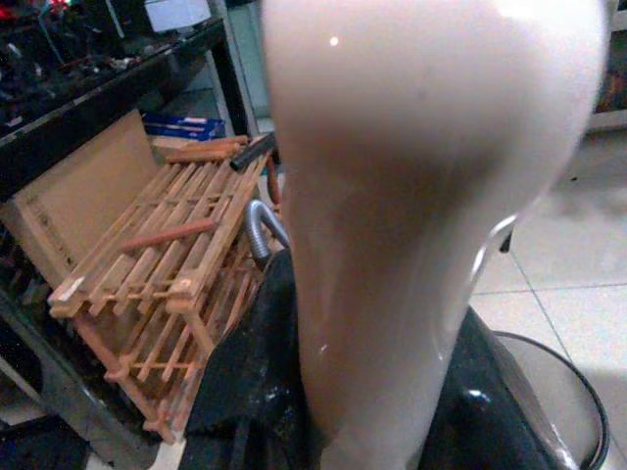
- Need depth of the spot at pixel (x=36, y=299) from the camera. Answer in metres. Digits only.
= 0.608
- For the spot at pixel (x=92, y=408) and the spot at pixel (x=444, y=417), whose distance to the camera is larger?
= spot at pixel (x=92, y=408)
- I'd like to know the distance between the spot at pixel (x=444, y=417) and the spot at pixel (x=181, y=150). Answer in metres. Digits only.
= 1.020
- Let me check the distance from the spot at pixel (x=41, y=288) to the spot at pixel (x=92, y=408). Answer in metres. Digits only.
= 0.247
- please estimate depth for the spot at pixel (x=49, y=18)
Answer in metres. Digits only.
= 0.860
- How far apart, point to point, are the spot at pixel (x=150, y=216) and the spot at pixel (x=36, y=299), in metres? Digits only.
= 0.241
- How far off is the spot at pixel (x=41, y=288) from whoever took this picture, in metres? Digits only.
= 0.620
